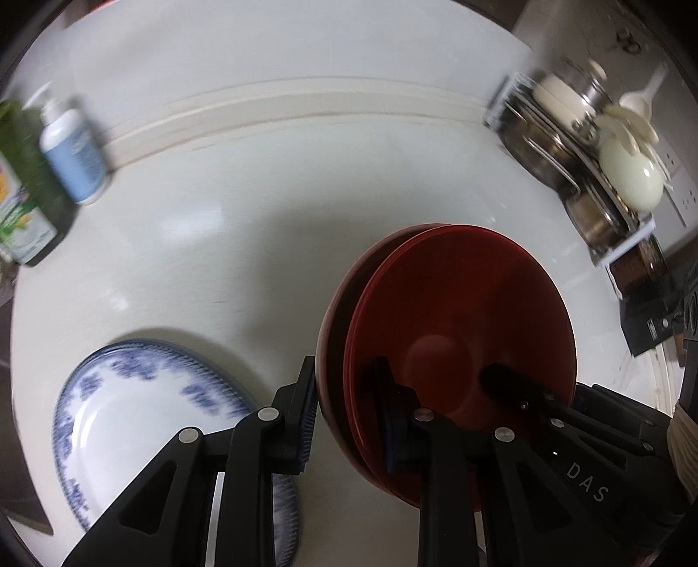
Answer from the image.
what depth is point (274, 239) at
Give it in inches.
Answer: The camera is 8.7 in from point (274, 239).
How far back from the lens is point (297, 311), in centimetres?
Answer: About 20.0 cm.
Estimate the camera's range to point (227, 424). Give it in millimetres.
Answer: Looks like 138 mm.
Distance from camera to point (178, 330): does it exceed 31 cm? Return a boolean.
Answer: false
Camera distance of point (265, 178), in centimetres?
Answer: It's 25.0 cm away.
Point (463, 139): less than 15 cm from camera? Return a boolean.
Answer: false
